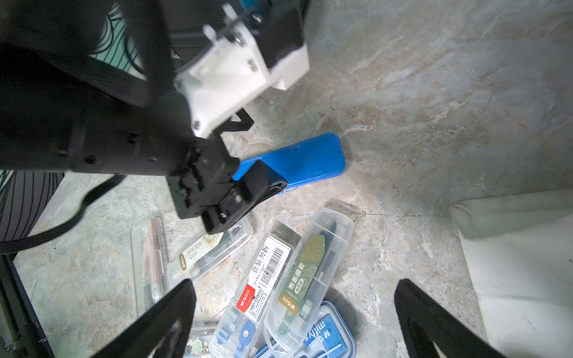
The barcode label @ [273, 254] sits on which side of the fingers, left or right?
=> Hmm, left.
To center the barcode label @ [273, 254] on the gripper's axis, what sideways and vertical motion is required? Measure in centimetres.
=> The gripper should go 2.0 cm left and 8.5 cm down.
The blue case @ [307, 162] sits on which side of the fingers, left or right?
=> Hmm, right.
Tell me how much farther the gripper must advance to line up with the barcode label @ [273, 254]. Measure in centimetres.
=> 10.3 cm.
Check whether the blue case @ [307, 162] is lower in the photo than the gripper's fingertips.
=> No.
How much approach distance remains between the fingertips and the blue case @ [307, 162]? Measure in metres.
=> Around 0.165 m forward.
